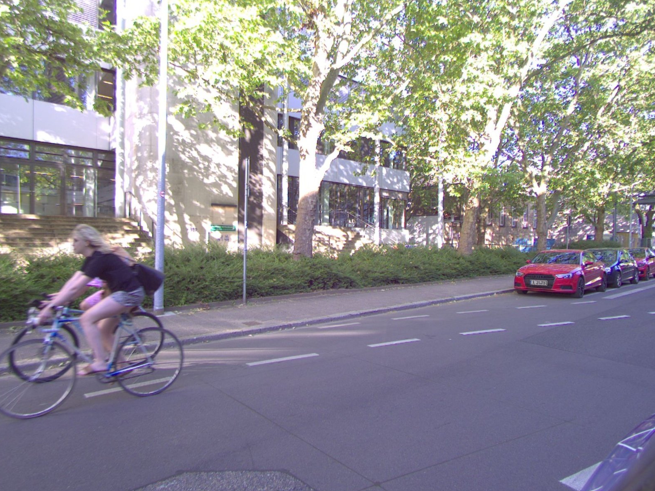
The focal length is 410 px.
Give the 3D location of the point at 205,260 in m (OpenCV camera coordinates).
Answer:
(-2.99, 0.35, 9.86)

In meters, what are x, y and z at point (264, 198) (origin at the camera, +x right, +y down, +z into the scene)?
(-3.02, -2.14, 19.25)

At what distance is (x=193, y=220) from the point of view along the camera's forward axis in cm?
1684

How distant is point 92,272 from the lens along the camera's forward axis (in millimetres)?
3711

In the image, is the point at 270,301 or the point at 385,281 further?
the point at 385,281

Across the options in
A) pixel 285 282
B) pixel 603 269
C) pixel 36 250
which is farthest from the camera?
pixel 603 269

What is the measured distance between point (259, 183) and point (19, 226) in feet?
31.5

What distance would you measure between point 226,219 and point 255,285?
8.98 metres

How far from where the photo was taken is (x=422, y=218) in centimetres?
4494

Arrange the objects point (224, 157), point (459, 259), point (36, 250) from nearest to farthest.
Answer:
point (36, 250) → point (459, 259) → point (224, 157)

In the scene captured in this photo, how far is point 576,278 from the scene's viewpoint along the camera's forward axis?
12442 millimetres

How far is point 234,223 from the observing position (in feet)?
59.6

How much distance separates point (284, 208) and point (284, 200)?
391 millimetres

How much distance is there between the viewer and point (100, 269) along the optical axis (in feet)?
11.8

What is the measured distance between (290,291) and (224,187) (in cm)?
907

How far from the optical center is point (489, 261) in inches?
687

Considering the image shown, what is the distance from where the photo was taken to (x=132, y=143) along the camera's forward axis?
16.3m

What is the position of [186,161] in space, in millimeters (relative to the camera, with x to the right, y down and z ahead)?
(-5830, -3328, 16549)

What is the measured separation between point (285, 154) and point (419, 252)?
9225mm

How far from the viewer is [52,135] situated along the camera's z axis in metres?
17.3

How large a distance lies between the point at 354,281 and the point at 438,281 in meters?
4.21

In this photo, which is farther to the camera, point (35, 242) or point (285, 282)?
point (35, 242)

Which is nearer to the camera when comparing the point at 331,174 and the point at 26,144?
the point at 26,144
